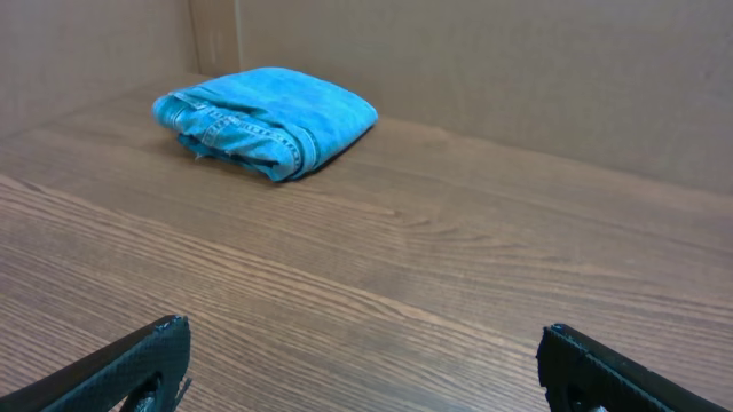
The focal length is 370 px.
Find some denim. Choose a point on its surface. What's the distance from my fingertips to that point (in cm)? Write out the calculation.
Where the fingertips would meet: at (364, 338), depth: about 9.5 cm
Denim: at (266, 118), depth: about 42.8 cm
Ahead = object depth - fingertip depth = 42.8 - 9.5 = 33.3 cm
Right of the fingertips: about -11.7 cm
Down from the fingertips: about -13.6 cm
Distance = sqrt(ahead^2 + right^2 + down^2) = sqrt(33.3^2 + (-11.7)^2 + (-13.6)^2) = 37.8 cm
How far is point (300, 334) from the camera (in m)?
0.275
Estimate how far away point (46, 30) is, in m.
0.463
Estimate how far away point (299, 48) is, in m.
0.613
